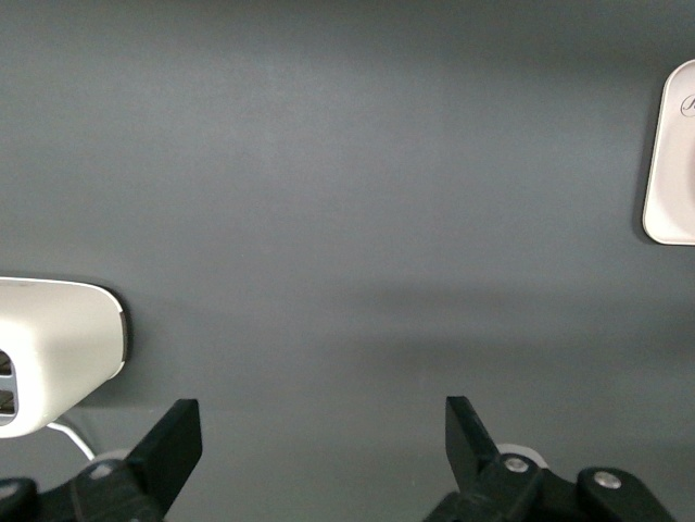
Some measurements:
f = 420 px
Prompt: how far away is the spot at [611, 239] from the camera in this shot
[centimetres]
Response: Around 54.5 cm.

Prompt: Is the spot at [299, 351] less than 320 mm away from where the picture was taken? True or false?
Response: False.

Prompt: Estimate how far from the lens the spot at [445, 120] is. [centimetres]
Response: Around 51.9 cm.

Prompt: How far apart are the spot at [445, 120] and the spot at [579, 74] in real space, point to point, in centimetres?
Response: Around 17.0 cm.

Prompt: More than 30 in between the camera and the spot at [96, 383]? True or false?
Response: False.

